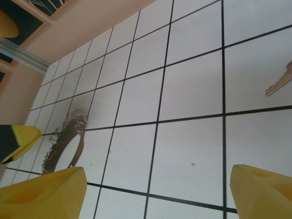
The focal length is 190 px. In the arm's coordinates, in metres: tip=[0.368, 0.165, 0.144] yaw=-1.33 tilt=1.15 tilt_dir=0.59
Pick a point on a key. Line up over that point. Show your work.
Key: pixel (285, 79)
Spot straight below the gripper: (241, 199)
Gap right in the image ≈ 0.074 m
Gap up in the image ≈ 0.108 m
Image right, in the arm's axes = (cos(yaw), sin(yaw)) = (cos(-1.33), sin(-1.33)) = (0.238, -0.971)
Image up, in the arm's axes = (-sin(yaw), cos(yaw)) = (0.971, 0.238)
Move = gap right * image right + gap up * image up = 0.074 * (0.238, -0.971) + 0.108 * (0.971, 0.238) = (0.122, -0.046) m
Target = tip + move = (0.368, 0.165) + (0.122, -0.046) = (0.490, 0.119) m
Distance to move = sqrt(0.122^2 + (-0.046)^2) = 0.130 m
Lined up before moving (within 0.02 m)? 0.130 >= 0.02, so no
